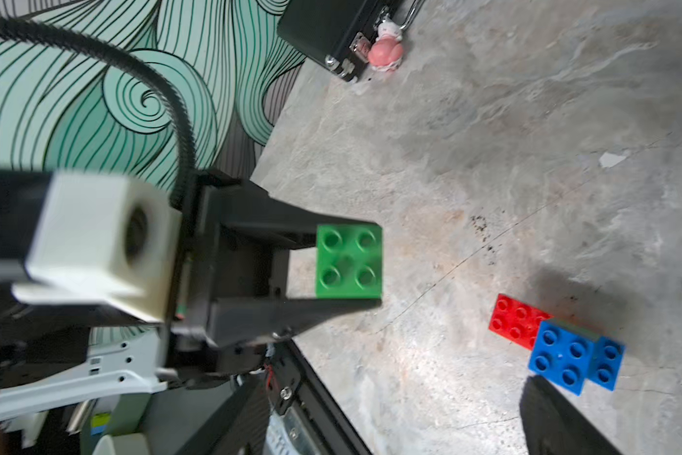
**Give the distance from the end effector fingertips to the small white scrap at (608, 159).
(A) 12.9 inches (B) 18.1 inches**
A

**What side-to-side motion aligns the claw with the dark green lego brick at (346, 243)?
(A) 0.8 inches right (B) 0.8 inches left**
B

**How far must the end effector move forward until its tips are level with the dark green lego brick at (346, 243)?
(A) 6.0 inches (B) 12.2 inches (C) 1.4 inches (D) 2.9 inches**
D

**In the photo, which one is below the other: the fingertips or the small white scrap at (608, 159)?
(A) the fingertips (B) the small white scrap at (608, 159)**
A

